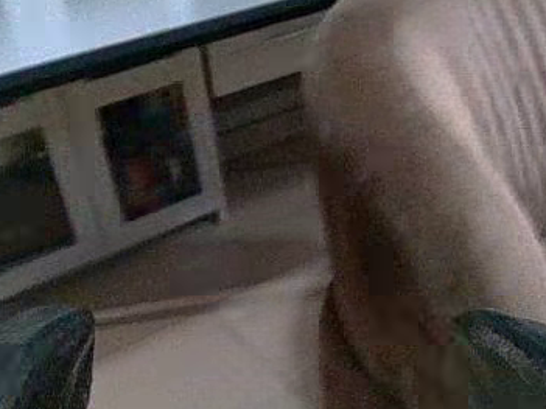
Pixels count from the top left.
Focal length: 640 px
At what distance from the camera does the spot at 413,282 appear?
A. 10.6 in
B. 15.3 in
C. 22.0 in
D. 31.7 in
C
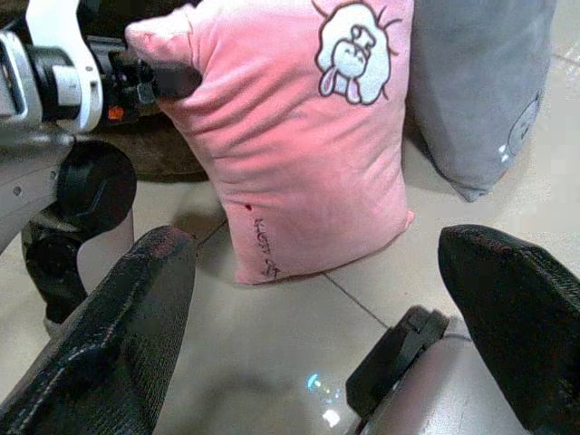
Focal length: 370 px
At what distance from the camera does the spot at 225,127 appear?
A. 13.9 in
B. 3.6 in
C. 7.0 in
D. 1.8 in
A
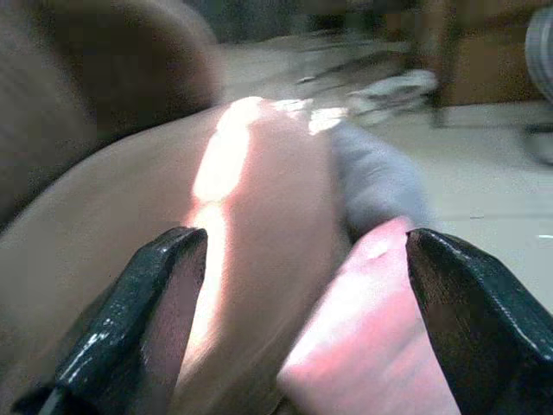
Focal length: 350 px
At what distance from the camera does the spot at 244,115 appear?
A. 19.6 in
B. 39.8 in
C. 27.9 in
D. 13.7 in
C
